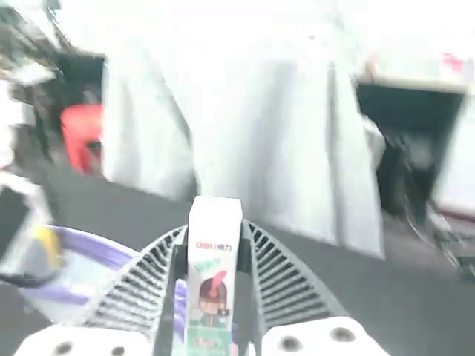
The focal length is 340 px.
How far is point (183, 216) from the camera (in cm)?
53.0
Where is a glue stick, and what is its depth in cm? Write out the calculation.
Location: (214, 274)
Edge pixels: (187, 275), (234, 279)
Apparent size = √((234 - 187)² + (279 - 275)²) = 47 px
Physical size ≈ 1.7 cm
Distance = focal length · physical size / apparent size = 340 · 1.7 / 47 = 12.3 cm
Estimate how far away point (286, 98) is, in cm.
52.5
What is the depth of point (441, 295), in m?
0.379
